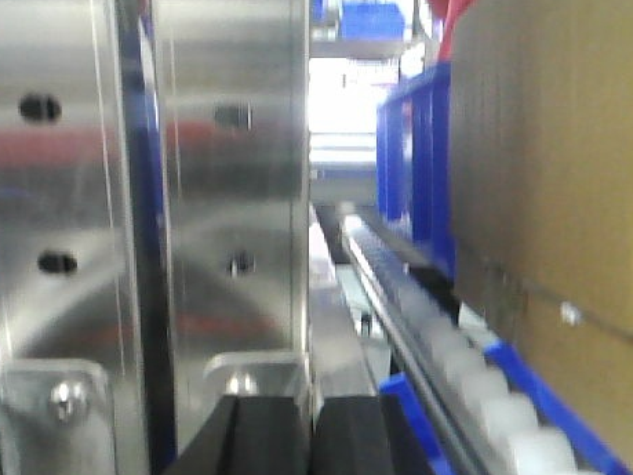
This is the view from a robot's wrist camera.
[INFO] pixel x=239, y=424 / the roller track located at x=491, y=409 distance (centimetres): 25
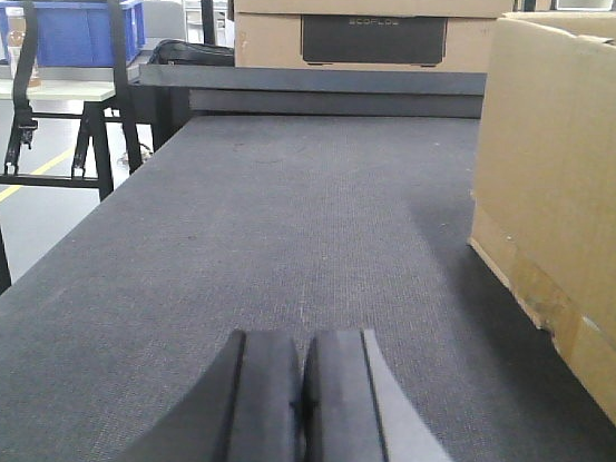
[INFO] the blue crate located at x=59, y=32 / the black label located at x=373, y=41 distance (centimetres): 97
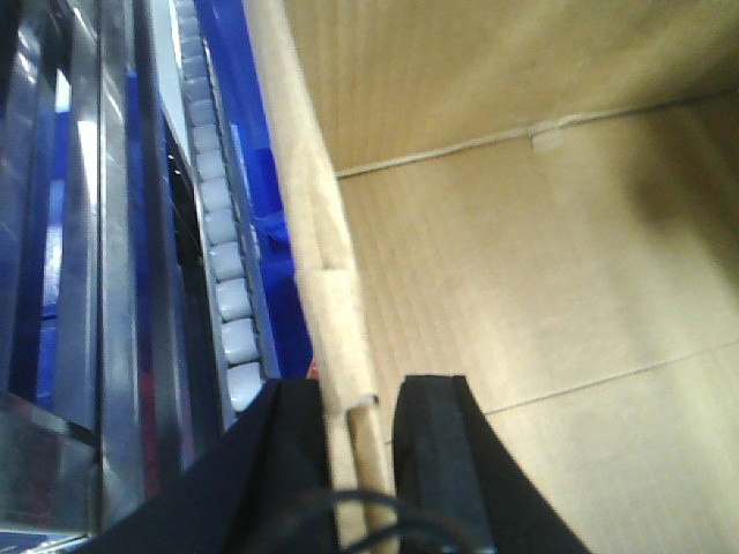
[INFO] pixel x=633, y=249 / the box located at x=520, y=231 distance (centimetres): 6
